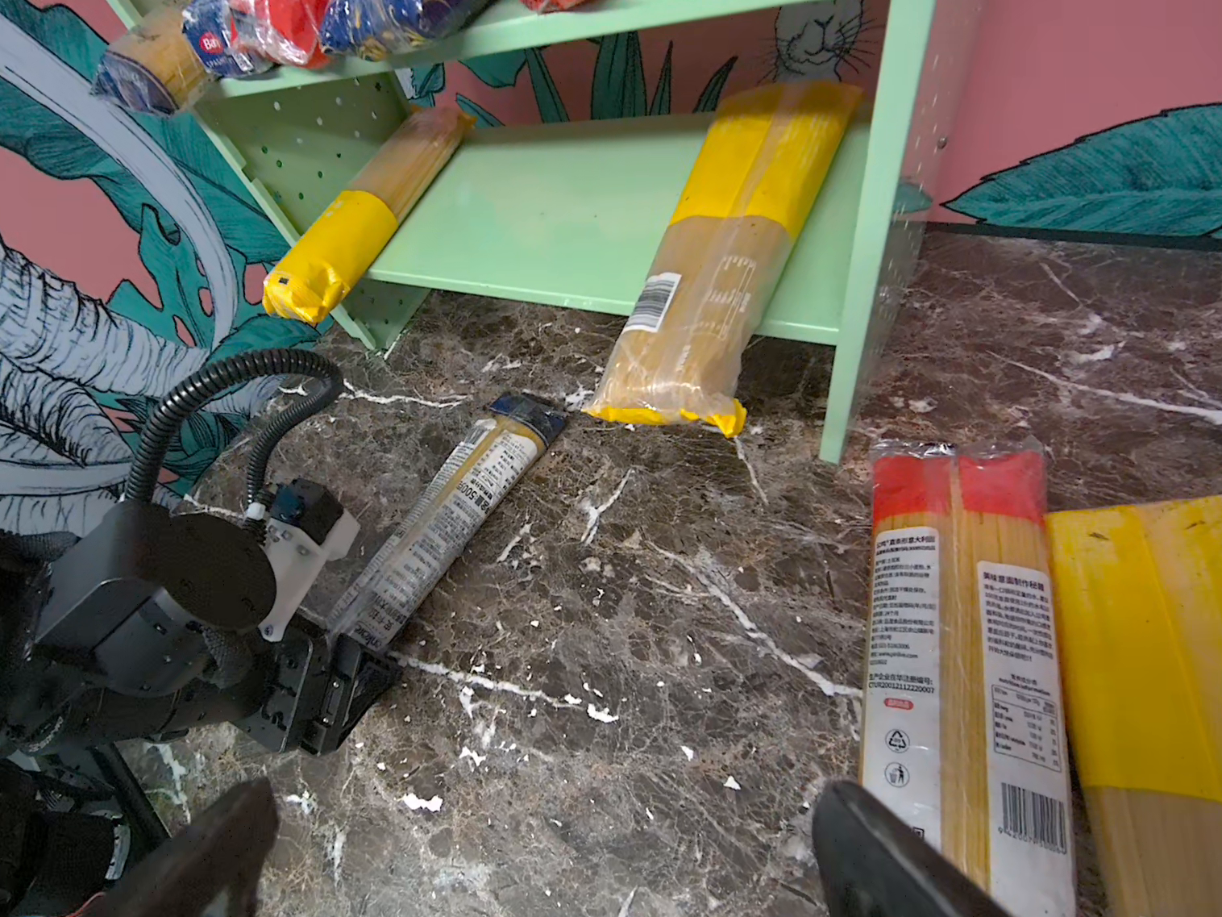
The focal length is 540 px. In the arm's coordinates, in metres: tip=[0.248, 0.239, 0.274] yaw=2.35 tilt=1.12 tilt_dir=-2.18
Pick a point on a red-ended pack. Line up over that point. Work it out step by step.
Red-ended pack: at (963, 671)
Spot straight below the gripper: (697, 881)
Offset right in the image ~ 0.149 m
Offset up in the image ~ 0.079 m
Image right, in the arm's axes = (cos(yaw), sin(yaw)) = (cos(2.35), sin(2.35)) = (-0.703, 0.711)
Image up, in the arm's axes = (-sin(yaw), cos(yaw)) = (-0.711, -0.703)
Move = offset right * image right + offset up * image up = 0.149 * (-0.703, 0.711) + 0.079 * (-0.711, -0.703) = (-0.161, 0.050) m
Goal = tip + move = (0.248, 0.239) + (-0.161, 0.050) = (0.087, 0.289) m
Length of the move = sqrt((-0.161)**2 + 0.050**2) = 0.169 m
Lined up before moving (within 0.02 m)? 0.169 >= 0.02, so no
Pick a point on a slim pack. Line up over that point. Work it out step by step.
Slim pack: at (443, 529)
Spot straight below the gripper: (697, 881)
Offset right in the image ~ -0.156 m
Offset up in the image ~ 0.220 m
Image right, in the arm's axes = (cos(yaw), sin(yaw)) = (cos(2.35), sin(2.35)) = (-0.703, 0.711)
Image up, in the arm's axes = (-sin(yaw), cos(yaw)) = (-0.711, -0.703)
Move = offset right * image right + offset up * image up = -0.156 * (-0.703, 0.711) + 0.220 * (-0.711, -0.703) = (-0.047, -0.266) m
Goal = tip + move = (0.248, 0.239) + (-0.047, -0.266) = (0.201, -0.027) m
Length of the move = sqrt((-0.047)**2 + (-0.266)**2) = 0.270 m
Lined up before moving (within 0.02 m)? 0.270 >= 0.02, so no
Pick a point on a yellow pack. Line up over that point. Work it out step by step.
Yellow pack: at (1181, 671)
Spot straight below the gripper: (697, 881)
Offset right in the image ~ 0.234 m
Offset up in the image ~ 0.071 m
Image right, in the arm's axes = (cos(yaw), sin(yaw)) = (cos(2.35), sin(2.35)) = (-0.703, 0.711)
Image up, in the arm's axes = (-sin(yaw), cos(yaw)) = (-0.711, -0.703)
Move = offset right * image right + offset up * image up = 0.234 * (-0.703, 0.711) + 0.071 * (-0.711, -0.703) = (-0.215, 0.116) m
Goal = tip + move = (0.248, 0.239) + (-0.215, 0.116) = (0.033, 0.355) m
Length of the move = sqrt((-0.215)**2 + 0.116**2) = 0.244 m
Lined up before moving (within 0.02 m)? 0.244 >= 0.02, so no
